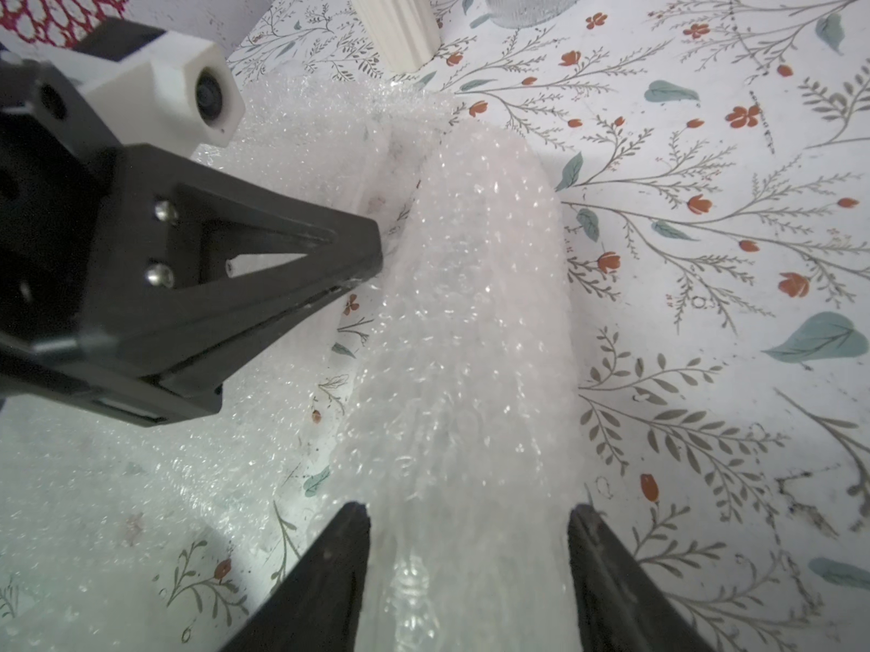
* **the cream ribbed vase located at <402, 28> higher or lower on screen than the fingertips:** higher
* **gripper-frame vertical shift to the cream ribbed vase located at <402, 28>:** 155 mm up
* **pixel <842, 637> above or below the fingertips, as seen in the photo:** below
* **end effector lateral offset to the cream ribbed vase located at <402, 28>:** 58 mm to the left
